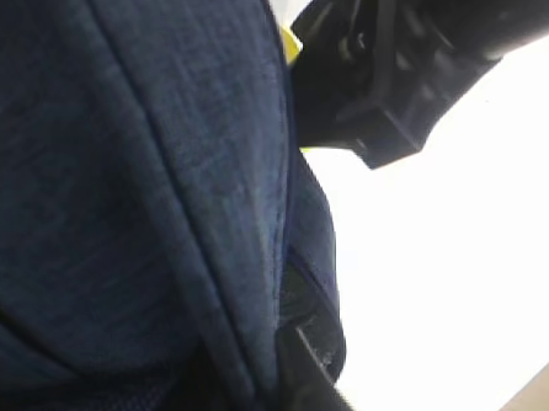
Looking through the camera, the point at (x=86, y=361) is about 12 cm away.
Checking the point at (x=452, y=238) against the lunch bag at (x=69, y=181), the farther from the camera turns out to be the point at (x=452, y=238).
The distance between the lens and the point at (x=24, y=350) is 12 cm.
